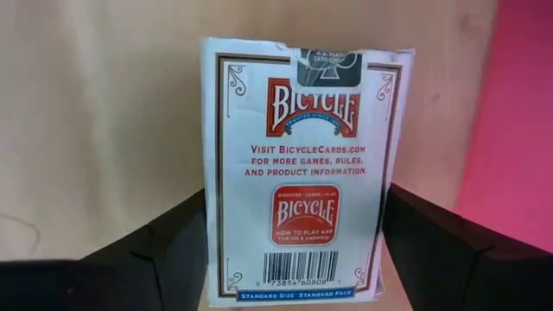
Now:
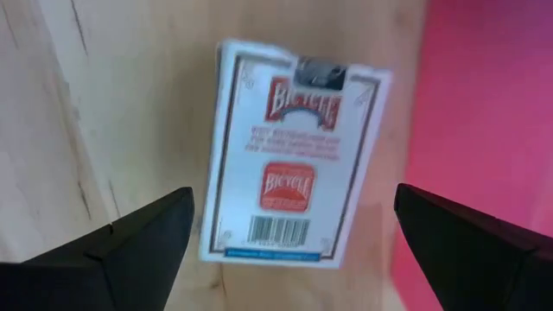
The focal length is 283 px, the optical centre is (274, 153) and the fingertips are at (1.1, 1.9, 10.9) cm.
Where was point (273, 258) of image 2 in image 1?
[297, 298]
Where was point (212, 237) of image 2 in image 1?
[220, 279]
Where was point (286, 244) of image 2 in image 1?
[312, 281]
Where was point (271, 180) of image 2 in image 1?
[285, 209]
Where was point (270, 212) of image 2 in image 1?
[287, 248]
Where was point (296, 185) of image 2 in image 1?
[317, 210]
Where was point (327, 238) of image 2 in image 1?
[361, 267]
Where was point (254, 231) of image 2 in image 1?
[270, 271]
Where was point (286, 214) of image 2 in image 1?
[308, 247]
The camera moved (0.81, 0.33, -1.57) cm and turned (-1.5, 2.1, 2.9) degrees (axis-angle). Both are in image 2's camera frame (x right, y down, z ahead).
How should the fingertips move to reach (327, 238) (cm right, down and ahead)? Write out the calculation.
In image 1: (361, 267)
Lens distortion: small
With the camera's turn undone = (361, 267) rotated by (1.5, -2.1, -2.9) degrees = (354, 253)
Disparity in x = 354 - 327 = 27 px
Pixels from centre = 354 - 274 = 80 px
Depth = (focal length * move right - pixels from centre * move ahead) / disparity = (283 * 0.81 - 80 * (-1.57)) / 27 = (229.23 - (-125.6)) / 27 = 354.83 / 27 = 13.1 cm
Right of the camera = (x - centre x) * depth / focal length = (327 - 274) * 13.1 / 283 = 2.5 cm
Down from the camera = (y - centre y) * depth / focal length = (238 - 153) * 13.1 / 283 = 3.9 cm
Offset = (right, down, depth) - fingertips = (2.5, 3.9, 13.1) - (1.1, 1.9, 10.9) = (1.4, 2.0, 2.2) cm
Would the fingertips close on that exact spot? no
